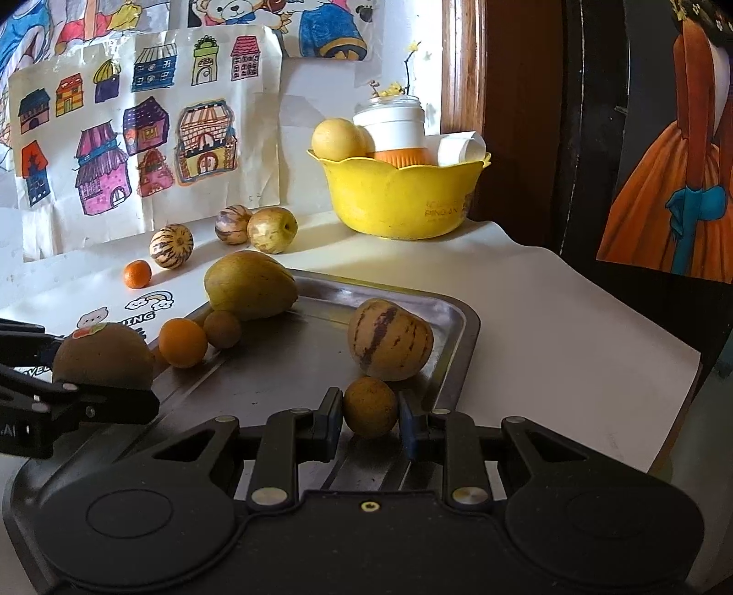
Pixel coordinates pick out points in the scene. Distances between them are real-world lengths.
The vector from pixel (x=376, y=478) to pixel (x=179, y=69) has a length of 0.460 m.
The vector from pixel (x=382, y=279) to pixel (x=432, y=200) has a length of 0.105 m.
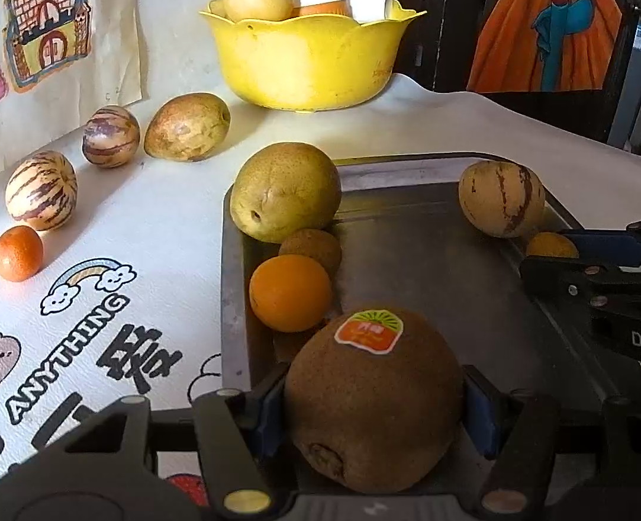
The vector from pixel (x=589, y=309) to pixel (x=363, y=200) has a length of 0.164 m.
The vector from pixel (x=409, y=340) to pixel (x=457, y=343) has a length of 0.076 m.
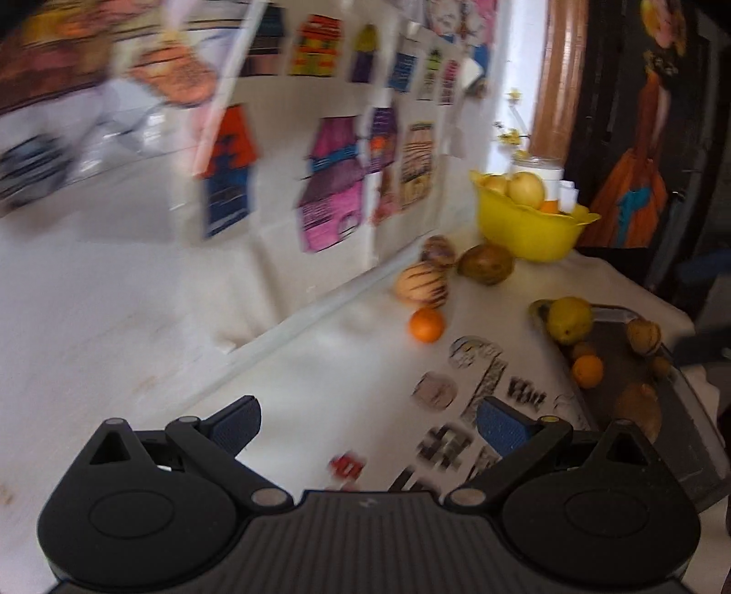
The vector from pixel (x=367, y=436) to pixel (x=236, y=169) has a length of 0.198 m.
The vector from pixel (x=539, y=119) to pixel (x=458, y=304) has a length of 0.418 m.
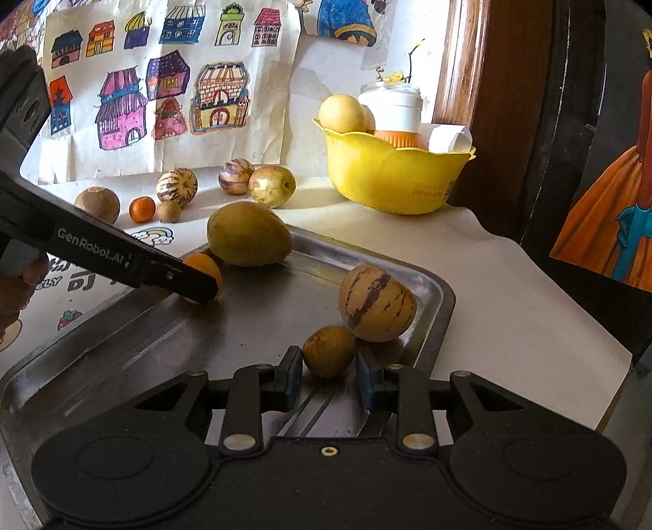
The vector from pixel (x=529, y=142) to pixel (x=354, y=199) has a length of 0.398 m.
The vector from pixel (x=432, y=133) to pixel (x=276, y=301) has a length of 0.305 m.
